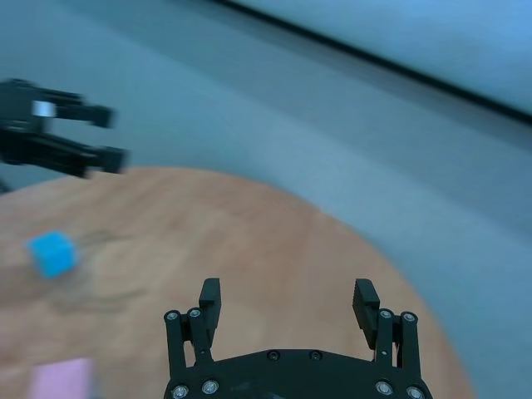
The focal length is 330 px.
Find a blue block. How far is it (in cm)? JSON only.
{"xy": [52, 249], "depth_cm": 32.1}
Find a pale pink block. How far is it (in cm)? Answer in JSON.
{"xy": [63, 380], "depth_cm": 21.0}
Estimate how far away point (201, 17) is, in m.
0.538
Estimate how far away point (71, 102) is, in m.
0.276
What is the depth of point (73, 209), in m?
0.411
